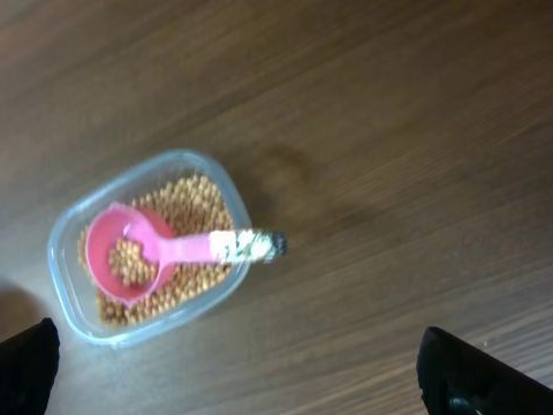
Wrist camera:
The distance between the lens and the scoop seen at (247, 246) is 24.9 cm.
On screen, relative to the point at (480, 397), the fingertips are higher.
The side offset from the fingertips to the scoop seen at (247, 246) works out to 0.4 cm to the right.
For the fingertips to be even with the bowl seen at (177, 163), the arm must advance 20.2 cm.
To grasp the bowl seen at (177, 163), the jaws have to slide left.
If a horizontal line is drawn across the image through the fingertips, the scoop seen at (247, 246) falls above it.
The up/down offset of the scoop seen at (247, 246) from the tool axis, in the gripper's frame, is 5.6 cm down.
